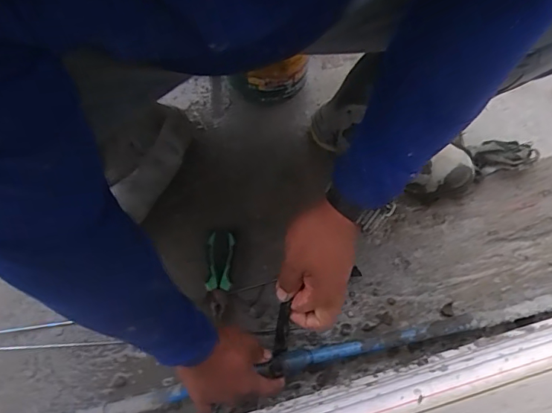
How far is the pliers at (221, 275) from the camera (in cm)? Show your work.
Opposite edges: (222, 230), (215, 320)
Physical span across the view ≈ 14.7 cm
Span in pixels = √((222 − 215)² + (320 − 230)²) = 90 px
Focal length ≈ 450 px
Distance = focal length × physical span ÷ span in pixels = 450 × 14.7 ÷ 90 = 73.5 cm
